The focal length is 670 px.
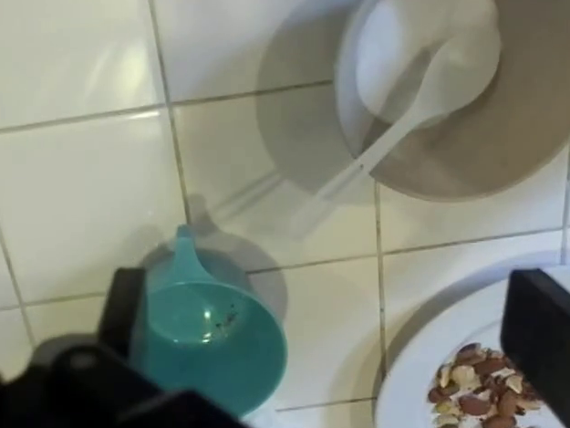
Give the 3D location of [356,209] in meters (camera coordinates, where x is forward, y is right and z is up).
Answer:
(0.403, 0.041, 0.003)

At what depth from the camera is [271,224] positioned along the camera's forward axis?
0.400 m

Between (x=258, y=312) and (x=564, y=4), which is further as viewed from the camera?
(x=258, y=312)

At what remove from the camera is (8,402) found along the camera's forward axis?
0.105m

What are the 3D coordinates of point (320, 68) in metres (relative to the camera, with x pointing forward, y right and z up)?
(0.366, 0.018, 0.078)

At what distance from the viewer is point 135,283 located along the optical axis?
14.2 centimetres

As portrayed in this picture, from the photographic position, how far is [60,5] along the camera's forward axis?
1.093ft

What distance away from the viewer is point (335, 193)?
39.7 cm

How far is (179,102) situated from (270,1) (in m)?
0.071

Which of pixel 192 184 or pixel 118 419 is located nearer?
pixel 118 419

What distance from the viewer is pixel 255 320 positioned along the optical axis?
0.403 metres

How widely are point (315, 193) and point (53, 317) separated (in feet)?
0.587

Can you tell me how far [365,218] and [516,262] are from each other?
0.102 metres

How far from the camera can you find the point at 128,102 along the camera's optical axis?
358 millimetres

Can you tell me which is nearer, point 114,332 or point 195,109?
point 114,332

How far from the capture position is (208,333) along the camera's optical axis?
16.49 inches

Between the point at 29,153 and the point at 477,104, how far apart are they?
243mm
